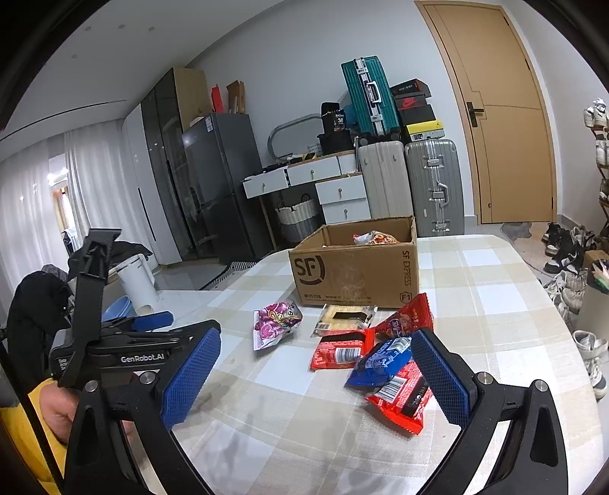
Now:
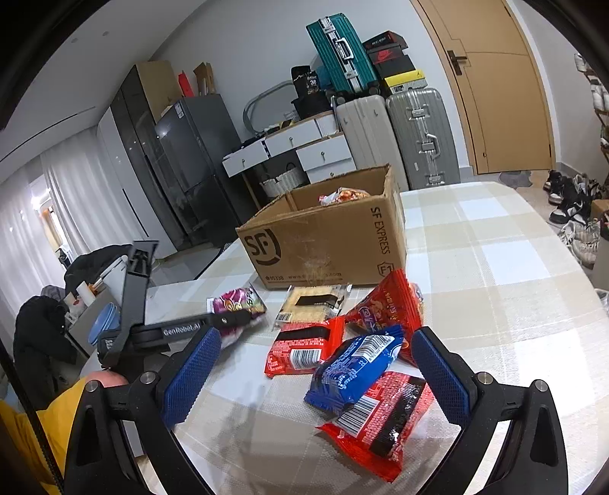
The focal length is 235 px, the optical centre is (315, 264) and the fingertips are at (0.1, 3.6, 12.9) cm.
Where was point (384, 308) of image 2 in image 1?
[410, 319]
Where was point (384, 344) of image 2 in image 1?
[409, 343]
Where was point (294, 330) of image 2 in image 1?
[337, 334]
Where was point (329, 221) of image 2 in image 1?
[369, 256]
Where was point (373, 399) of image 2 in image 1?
[402, 378]
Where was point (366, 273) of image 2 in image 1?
[390, 299]
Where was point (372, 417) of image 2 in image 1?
[402, 389]
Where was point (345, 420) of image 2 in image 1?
[384, 391]
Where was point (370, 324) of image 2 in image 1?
[397, 332]
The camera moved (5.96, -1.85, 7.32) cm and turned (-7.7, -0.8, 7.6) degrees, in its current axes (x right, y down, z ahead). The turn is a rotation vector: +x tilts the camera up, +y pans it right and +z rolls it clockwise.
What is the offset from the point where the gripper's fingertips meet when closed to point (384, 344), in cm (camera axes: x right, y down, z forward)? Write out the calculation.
Same point in image 1: (409, 343)
Lens distortion: large, but it mostly cancels out here
Corrected for the turn = (409, 343) rotated by (7.7, 0.8, -7.6) degrees = (417, 297)
Disparity in y = 297 - 344 = -47 px
Pixels from centre = 297 - 264 = 33 px
Depth = (focal length * move down - pixels from centre * move ahead) / disparity = (235 * (-1.85) - 33 * 7.32) / (-47) = (-434.75 - 241.56) / (-47) = -676.31 / (-47) = 14.4 cm
Right of the camera: about 4.6 cm
Down from the camera: about 5.3 cm
Offset = (right, down, depth) - fingertips = (4.6, 5.3, 14.4) - (0.1, 3.6, 12.9) = (4.5, 1.7, 1.5) cm
Between the fingers? no
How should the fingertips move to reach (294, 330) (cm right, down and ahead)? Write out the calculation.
Same point in image 1: (337, 334)
Lens distortion: small
Corrected for the turn = (337, 334) rotated by (7.7, 0.8, -7.6) degrees = (346, 297)
Disparity in x = 346 - 294 = 52 px
Pixels from centre = 346 - 315 = 31 px
Depth = (focal length * move right - pixels from centre * move ahead) / disparity = (235 * 5.96 - 31 * 7.32) / 52 = (1400.6 - 226.92) / 52 = 1173.68 / 52 = 22.6 cm
Right of the camera: about -2.0 cm
Down from the camera: about 6.5 cm
Offset = (right, down, depth) - fingertips = (-2.0, 6.5, 22.6) - (0.1, 3.6, 12.9) = (-2.1, 2.9, 9.7) cm
Between the fingers? no
